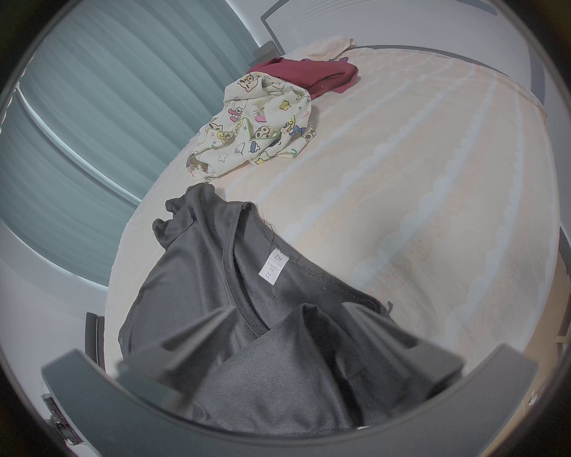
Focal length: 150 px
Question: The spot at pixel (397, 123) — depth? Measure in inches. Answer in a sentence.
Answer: From where the picture was taken, the spot at pixel (397, 123) is about 6.2 inches away.

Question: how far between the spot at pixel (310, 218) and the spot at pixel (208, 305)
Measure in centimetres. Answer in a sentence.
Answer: A straight line from the spot at pixel (310, 218) to the spot at pixel (208, 305) would be 15.3 centimetres long.

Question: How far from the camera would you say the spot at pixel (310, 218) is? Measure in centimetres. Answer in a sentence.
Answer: Seen from the camera, the spot at pixel (310, 218) lies at a depth of 15.7 centimetres.

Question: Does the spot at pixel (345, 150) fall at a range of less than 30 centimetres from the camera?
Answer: Yes

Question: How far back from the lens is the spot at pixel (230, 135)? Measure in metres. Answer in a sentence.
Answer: The z-distance from the camera to the spot at pixel (230, 135) is 0.290 metres.

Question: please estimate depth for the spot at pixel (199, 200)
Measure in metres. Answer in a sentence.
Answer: The distance between the lens and the spot at pixel (199, 200) is 0.213 metres.

